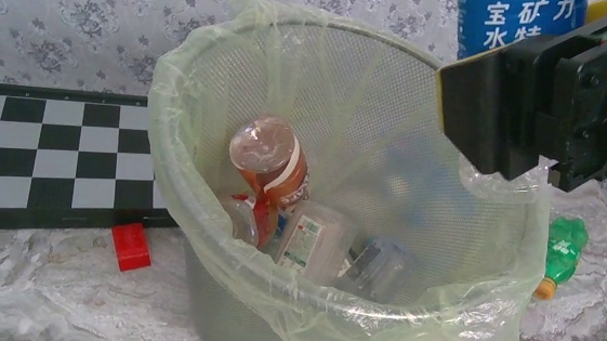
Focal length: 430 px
To reach the bin at [352, 88], does the checkered board at [76, 158] need to go left or right, judging by the image? right
Given that the small red block at [128, 237] won't move, must the bin at [352, 88] go left or right to reach it? left
Is the small red block at [128, 237] too wide to be grasped by fingers that can open only to 0.06 m? no
If the robot picked up the checkered board at [76, 158], which way would it have to carry it in the image to reach the small red block at [128, 237], down or up? down
If the robot picked up the bin at [352, 88], which way would it have to carry it in the image to reach the checkered board at [76, 158], down or up? down
